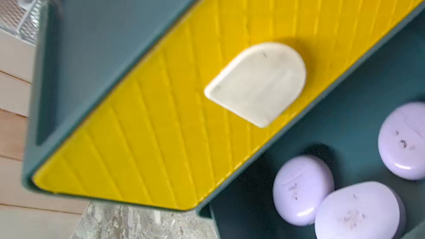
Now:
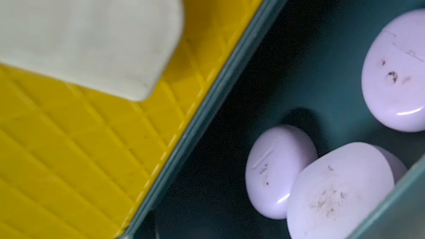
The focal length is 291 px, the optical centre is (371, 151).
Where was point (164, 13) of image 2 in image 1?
[295, 88]
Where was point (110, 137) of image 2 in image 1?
[226, 143]
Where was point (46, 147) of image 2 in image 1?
[194, 144]
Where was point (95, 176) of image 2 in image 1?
[205, 164]
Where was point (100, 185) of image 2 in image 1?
[204, 171]
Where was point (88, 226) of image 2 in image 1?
[182, 196]
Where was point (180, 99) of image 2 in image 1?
[272, 126]
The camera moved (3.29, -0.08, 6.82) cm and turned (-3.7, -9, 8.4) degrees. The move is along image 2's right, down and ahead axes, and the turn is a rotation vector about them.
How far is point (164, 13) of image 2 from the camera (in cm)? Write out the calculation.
In image 1: (295, 88)
Lens distortion: small, but non-square pixels can throw off triangulation
Depth by eye ≈ 7.2 cm
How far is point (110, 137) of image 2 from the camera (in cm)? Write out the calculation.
In image 1: (226, 143)
Lens distortion: small
With the camera's turn undone = (226, 143) rotated by (3.7, 9, -8.4) degrees = (278, 142)
Shift in x = 278 - 110 = 168 px
Pixels from centre = 278 - 371 = -93 px
Depth = (focal length · move right - pixels from centre · move ahead) / shift = (291 · 3.29 - (-93) · 6.82) / 168 = (957.39 - (-634.26)) / 168 = 1591.65 / 168 = 9.5 cm
